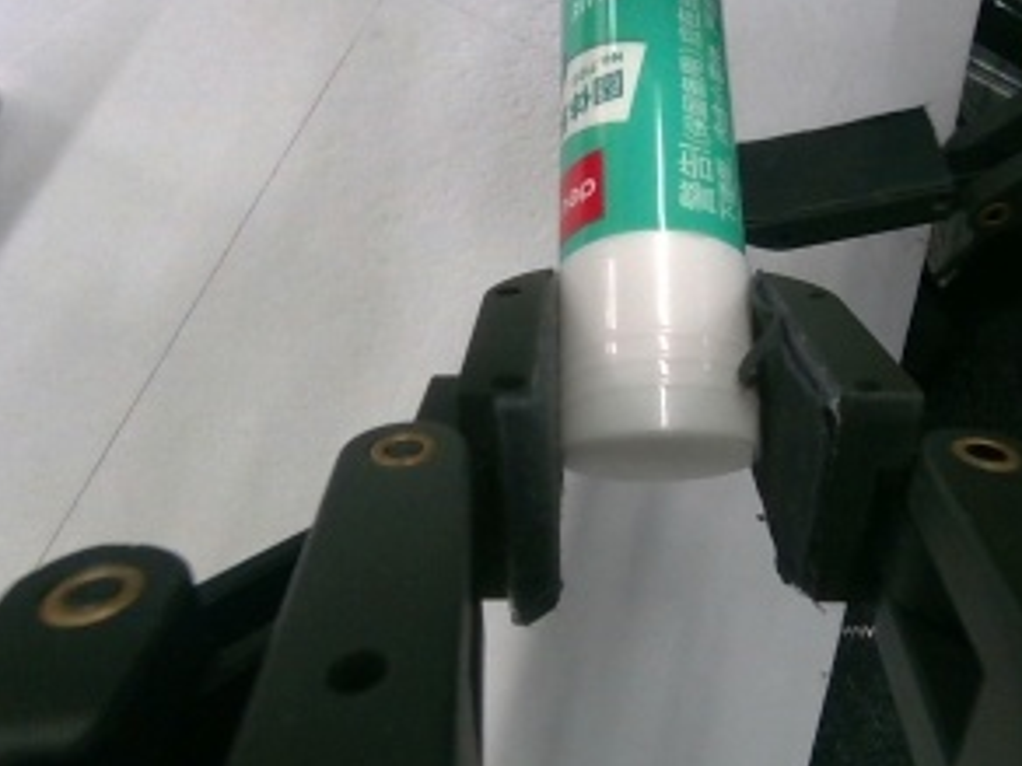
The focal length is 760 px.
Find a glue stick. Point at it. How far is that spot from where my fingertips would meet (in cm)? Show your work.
Where the fingertips would meet: at (635, 376), depth ≈ 10.8 cm
Glue stick: at (656, 278), depth ≈ 8.4 cm
Ahead = object depth - fingertip depth = 8.4 - 10.8 = -2.4 cm
Right of the fingertips ≈ 0.1 cm
Down from the fingertips ≈ -1.0 cm
Total distance = √(ahead² + right² + down²) = √((-2.4)² + 0.1² + (-1.0)²) = 2.6 cm
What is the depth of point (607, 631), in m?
0.20
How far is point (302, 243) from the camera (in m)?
0.21
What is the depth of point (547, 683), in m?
0.20
